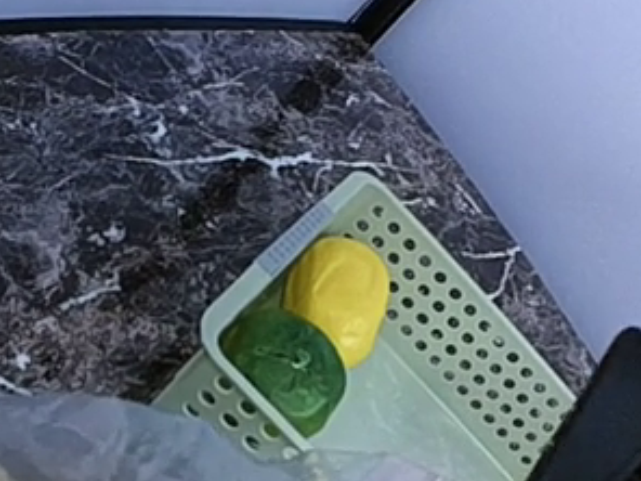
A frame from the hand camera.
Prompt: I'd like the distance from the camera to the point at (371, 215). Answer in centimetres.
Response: Approximately 48.4 centimetres

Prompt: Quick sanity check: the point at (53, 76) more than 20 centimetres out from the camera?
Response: Yes

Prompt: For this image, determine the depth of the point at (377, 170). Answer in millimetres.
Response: Approximately 660 millimetres

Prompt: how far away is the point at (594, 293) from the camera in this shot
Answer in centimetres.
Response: Approximately 79.8 centimetres

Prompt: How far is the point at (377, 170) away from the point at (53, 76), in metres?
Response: Approximately 0.302 metres

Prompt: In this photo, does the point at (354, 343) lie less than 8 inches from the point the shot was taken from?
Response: No

